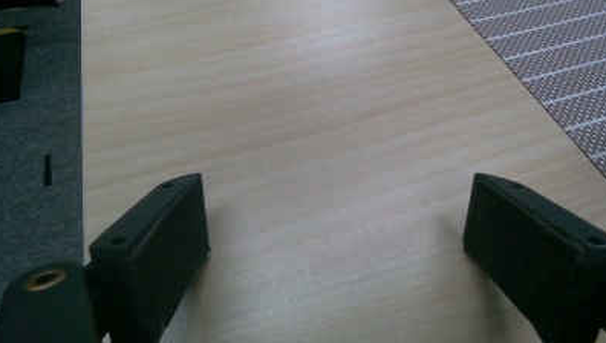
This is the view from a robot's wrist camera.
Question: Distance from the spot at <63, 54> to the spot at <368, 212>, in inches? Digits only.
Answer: 54.6

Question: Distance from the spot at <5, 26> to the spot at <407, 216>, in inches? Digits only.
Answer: 64.3

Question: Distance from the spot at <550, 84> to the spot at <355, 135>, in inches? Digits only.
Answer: 3.3

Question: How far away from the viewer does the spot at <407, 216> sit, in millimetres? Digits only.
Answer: 106

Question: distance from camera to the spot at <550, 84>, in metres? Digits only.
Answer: 0.133

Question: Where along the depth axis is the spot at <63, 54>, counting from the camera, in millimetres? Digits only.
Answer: 1129

